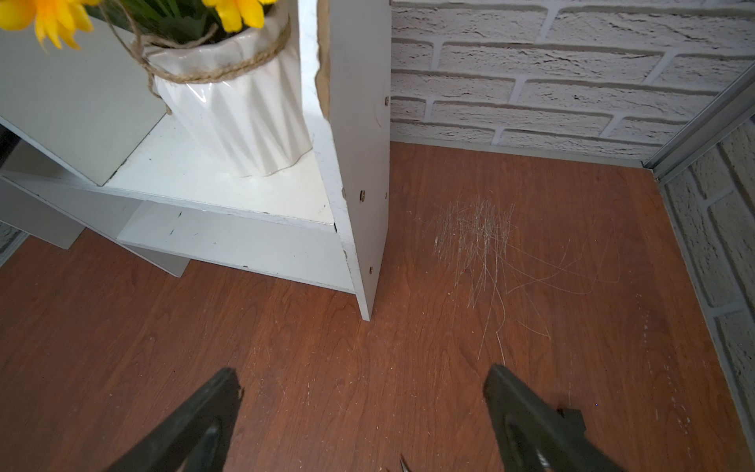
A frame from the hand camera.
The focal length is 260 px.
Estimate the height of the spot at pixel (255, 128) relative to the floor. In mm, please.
Its height is 279 mm.

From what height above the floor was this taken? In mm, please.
It's 384 mm up.

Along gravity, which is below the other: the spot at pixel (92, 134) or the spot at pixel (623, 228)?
It's the spot at pixel (623, 228).

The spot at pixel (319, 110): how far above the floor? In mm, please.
Its height is 317 mm.

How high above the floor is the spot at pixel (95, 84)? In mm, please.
Its height is 282 mm.

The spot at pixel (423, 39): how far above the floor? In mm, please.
Its height is 151 mm.

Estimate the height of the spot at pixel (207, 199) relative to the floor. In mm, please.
Its height is 242 mm.

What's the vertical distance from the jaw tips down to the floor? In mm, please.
The drop is 276 mm.

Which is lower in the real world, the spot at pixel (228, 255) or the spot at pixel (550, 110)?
It's the spot at pixel (550, 110).

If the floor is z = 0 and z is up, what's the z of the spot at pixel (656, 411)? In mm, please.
Its height is 0 mm.

